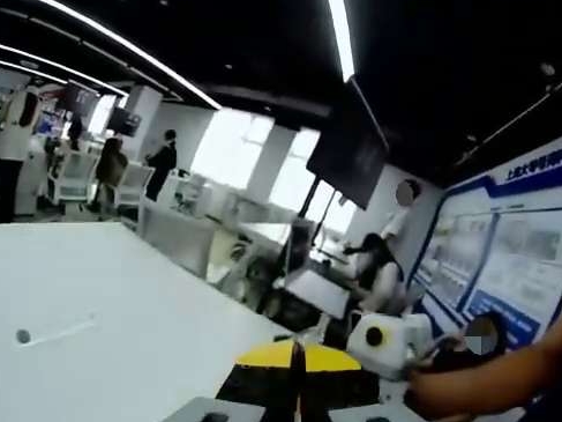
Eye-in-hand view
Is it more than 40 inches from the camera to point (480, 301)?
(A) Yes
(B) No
(A) Yes
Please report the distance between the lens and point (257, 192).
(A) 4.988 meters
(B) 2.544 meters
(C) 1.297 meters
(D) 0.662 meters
(A) 4.988 meters
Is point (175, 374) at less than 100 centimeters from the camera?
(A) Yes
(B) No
(A) Yes
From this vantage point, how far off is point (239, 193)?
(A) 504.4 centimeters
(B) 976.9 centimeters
(A) 504.4 centimeters
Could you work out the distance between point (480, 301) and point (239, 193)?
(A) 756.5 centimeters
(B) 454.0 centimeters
(B) 454.0 centimeters
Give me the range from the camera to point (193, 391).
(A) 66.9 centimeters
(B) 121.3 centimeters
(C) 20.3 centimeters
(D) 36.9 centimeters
(D) 36.9 centimeters
